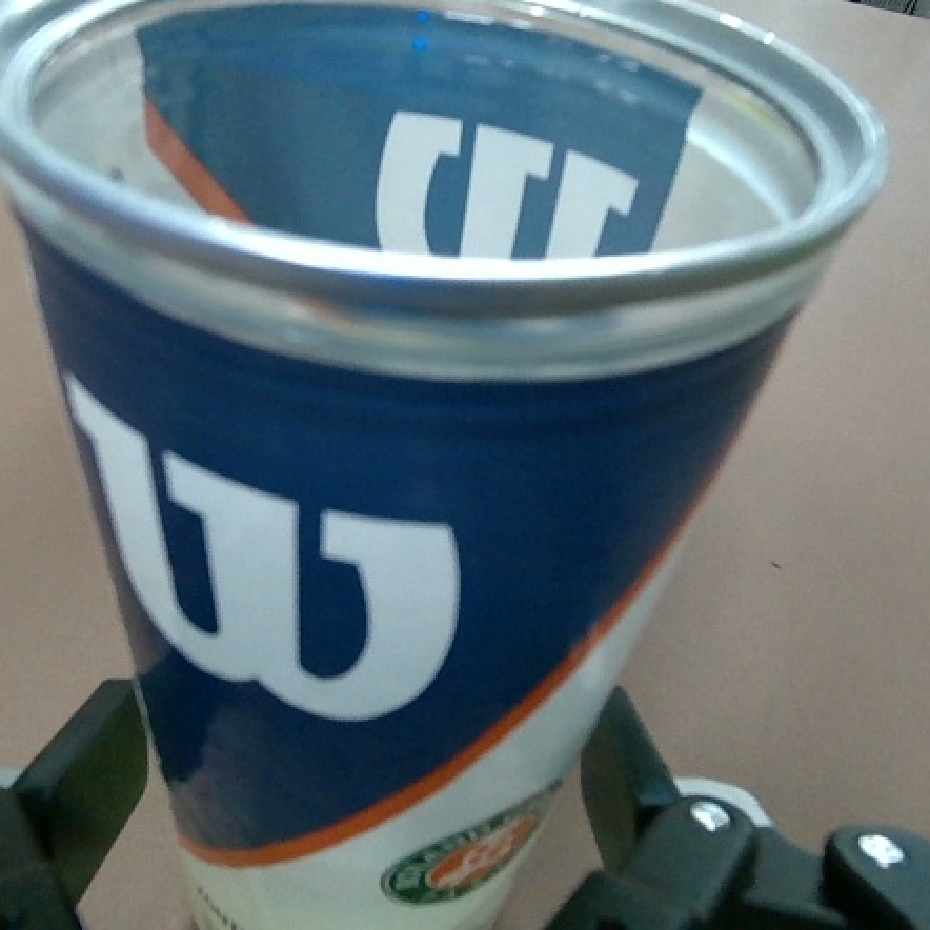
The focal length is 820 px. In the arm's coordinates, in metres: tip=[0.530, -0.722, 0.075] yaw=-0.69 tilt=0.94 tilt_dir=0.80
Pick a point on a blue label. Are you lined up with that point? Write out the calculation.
Blue label: at (390, 129)
Spot straight below the gripper: (353, 882)
Error right in the image ~ -0.002 m
Error up in the image ~ 0.057 m
Image right, in the arm's axes = (cos(yaw), sin(yaw)) = (cos(-0.69), sin(-0.69)) = (0.771, -0.637)
Image up, in the arm's axes = (-sin(yaw), cos(yaw)) = (0.637, 0.771)
Move = error right * image right + error up * image up = -0.002 * (0.771, -0.637) + 0.057 * (0.637, 0.771) = (0.035, 0.045) m
Goal = tip + move = (0.530, -0.722) + (0.035, 0.045) = (0.565, -0.677) m
Distance to move = sqrt(0.035**2 + 0.045**2) = 0.057 m
Lined up (within 0.02 m)? 0.057 >= 0.02, so no
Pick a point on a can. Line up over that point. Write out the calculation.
Can: at (337, 335)
Spot straight below the gripper: (353, 882)
Error right in the image ~ -0.007 m
Error up in the image ~ -0.021 m, ignoring height (the point only appears above the landing spot because of the viewpoint)
Image right, in the arm's axes = (cos(yaw), sin(yaw)) = (cos(-0.69), sin(-0.69)) = (0.771, -0.637)
Image up, in the arm's axes = (-sin(yaw), cos(yaw)) = (0.637, 0.771)
Move = error right * image right + error up * image up = -0.007 * (0.771, -0.637) + (-0.021) * (0.637, 0.771) = (-0.019, -0.012) m
Goal = tip + move = (0.530, -0.722) + (-0.019, -0.012) = (0.511, -0.734) m
Distance to move = sqrt((-0.019)**2 + (-0.012)**2) = 0.022 m
Lined up to begin with (within 0.02 m)? 0.022 >= 0.02, so no
